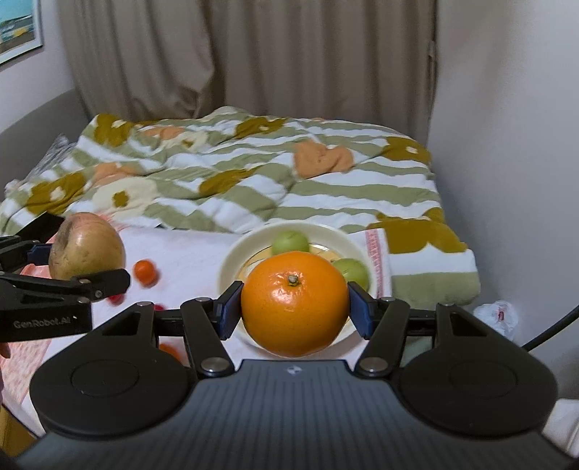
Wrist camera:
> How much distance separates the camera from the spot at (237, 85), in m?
1.302
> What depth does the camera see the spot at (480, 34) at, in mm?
568
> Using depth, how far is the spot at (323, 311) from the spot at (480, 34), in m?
1.014
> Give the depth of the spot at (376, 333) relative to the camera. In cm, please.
7.3
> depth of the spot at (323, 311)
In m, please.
0.110
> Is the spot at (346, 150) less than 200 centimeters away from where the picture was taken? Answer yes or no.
yes
